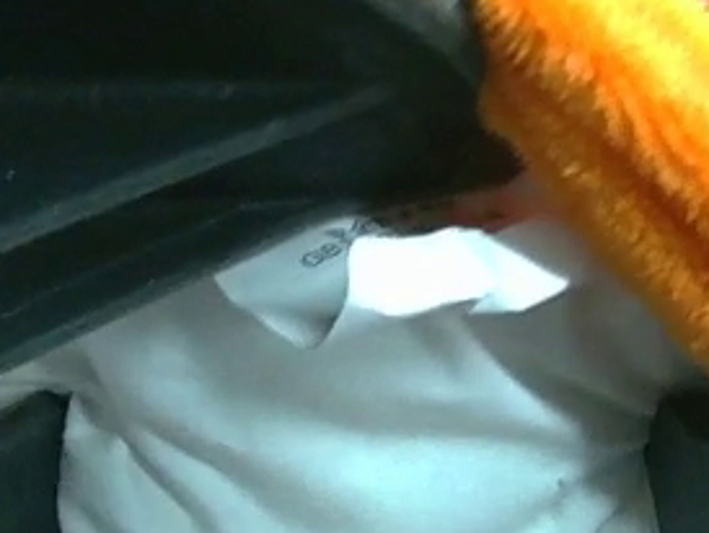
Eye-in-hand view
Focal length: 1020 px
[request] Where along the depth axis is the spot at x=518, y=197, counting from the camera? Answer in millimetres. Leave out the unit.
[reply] 108
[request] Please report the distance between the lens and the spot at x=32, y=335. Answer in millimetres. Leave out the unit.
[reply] 86
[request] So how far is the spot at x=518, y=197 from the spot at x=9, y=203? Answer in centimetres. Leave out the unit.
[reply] 5.4
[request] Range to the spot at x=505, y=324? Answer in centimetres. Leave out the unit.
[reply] 11.7
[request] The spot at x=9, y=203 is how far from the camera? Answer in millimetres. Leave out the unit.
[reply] 76
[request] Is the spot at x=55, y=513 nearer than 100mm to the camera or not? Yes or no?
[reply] no
